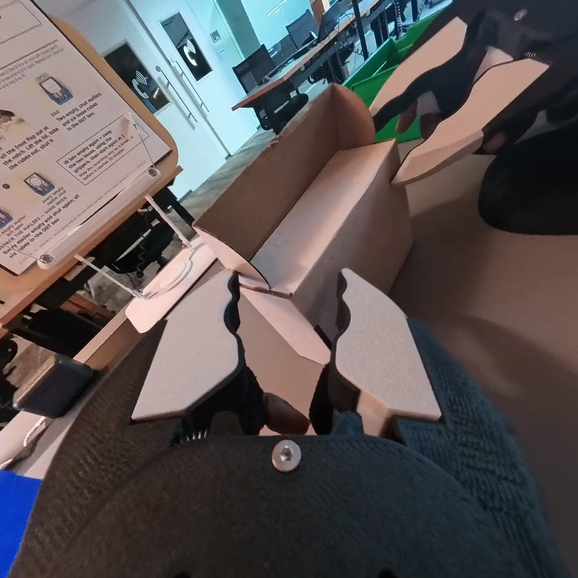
Q: Give the depth of the open mailer box located at (315, 219) relative to the camera.
A: 0.161 m
Q: Can you tell how far point (198, 107) is from the camera?
A: 4.240 m
Q: depth of point (368, 221)
A: 0.170 m
Q: please estimate depth for point (358, 350)
A: 0.078 m
Q: Which one is more distant from the lens: point (271, 380) or point (27, 370)?
A: point (27, 370)
Q: What depth would a depth sensor at the camera report for point (233, 160)?
A: 4.472 m
Q: Between the open mailer box located at (315, 219) and point (171, 181), how far is it?
A: 1.831 m
Q: Tell me how far into the scene point (171, 181) sits, measured from the camera.
A: 1.649 m
